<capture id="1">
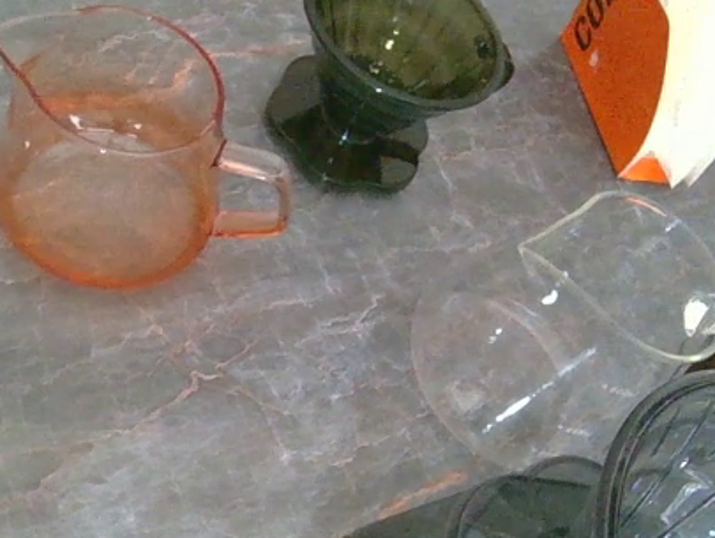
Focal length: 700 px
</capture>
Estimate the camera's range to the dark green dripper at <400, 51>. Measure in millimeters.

393

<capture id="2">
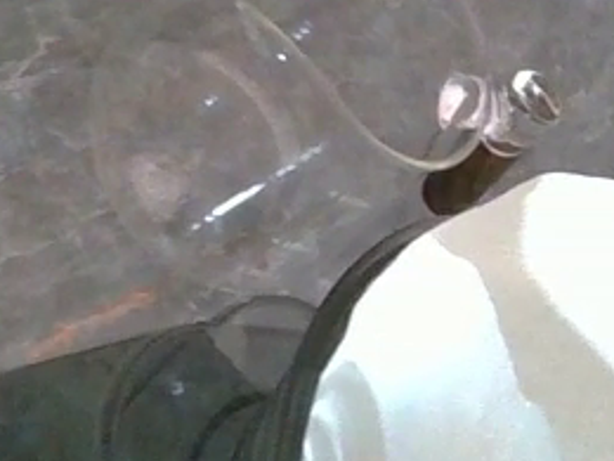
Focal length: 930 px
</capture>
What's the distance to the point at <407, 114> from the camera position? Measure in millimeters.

311

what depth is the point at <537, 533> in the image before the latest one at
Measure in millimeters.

205

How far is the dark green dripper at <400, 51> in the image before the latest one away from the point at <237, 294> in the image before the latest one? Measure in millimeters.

164

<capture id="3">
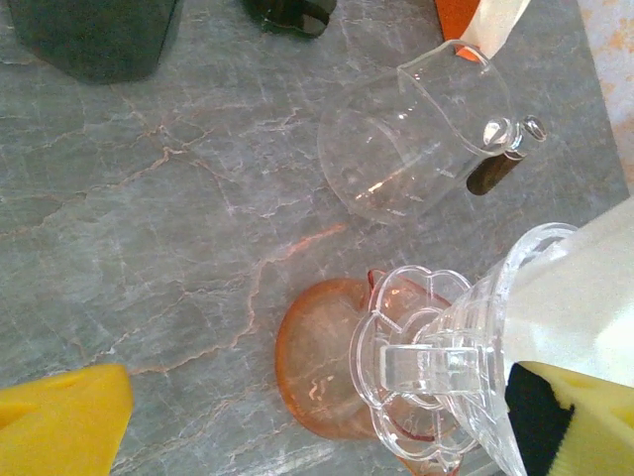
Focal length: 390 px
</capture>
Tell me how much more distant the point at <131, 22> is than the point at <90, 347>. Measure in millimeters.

44

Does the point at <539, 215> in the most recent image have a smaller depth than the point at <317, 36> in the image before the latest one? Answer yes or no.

No

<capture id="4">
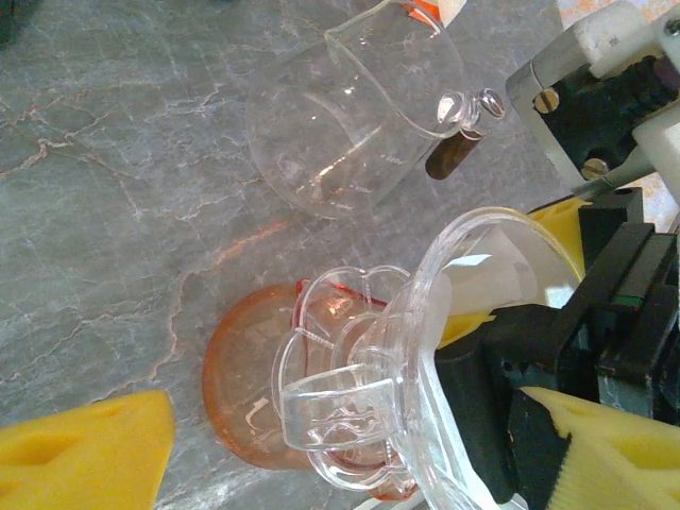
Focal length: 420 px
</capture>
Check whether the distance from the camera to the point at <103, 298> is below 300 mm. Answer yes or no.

Yes

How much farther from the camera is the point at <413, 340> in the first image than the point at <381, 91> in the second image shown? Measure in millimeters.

61

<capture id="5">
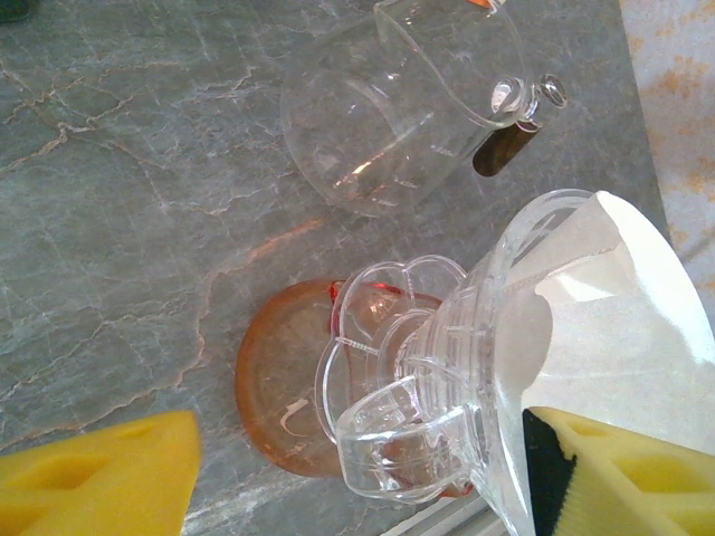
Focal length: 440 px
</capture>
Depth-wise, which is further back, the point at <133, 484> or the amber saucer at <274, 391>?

amber saucer at <274, 391>

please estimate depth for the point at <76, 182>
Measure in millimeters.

198

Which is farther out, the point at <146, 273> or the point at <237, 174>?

point at <237, 174>

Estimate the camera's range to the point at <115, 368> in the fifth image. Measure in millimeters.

196

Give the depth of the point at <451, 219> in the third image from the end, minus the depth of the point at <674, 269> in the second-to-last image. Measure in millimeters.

249

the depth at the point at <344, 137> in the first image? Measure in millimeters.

393

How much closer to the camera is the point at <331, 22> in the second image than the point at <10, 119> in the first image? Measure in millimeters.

45

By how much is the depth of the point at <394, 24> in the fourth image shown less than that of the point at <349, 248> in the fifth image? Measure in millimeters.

53

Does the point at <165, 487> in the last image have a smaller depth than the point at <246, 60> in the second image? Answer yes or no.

Yes

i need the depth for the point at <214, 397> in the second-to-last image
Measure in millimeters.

230

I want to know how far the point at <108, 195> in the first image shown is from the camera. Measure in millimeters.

326

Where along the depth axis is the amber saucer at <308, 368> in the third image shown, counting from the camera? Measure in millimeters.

261

